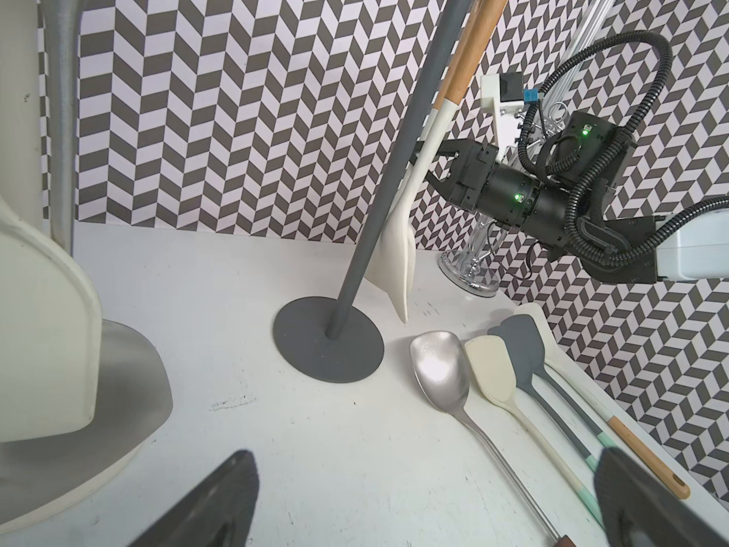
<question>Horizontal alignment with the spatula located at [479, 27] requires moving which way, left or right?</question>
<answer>Right.</answer>
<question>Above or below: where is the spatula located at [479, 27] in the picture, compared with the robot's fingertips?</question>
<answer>Above.</answer>
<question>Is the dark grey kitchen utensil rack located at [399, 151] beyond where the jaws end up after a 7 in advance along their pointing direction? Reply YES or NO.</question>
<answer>YES.</answer>
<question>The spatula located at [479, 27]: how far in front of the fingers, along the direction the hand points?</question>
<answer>31.1 cm.</answer>
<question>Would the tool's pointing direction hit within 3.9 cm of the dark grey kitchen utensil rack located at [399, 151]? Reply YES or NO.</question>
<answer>YES.</answer>
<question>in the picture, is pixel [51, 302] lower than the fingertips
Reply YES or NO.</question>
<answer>NO.</answer>
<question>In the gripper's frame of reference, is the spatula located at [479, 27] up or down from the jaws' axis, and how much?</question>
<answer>Up 12.2 cm.</answer>
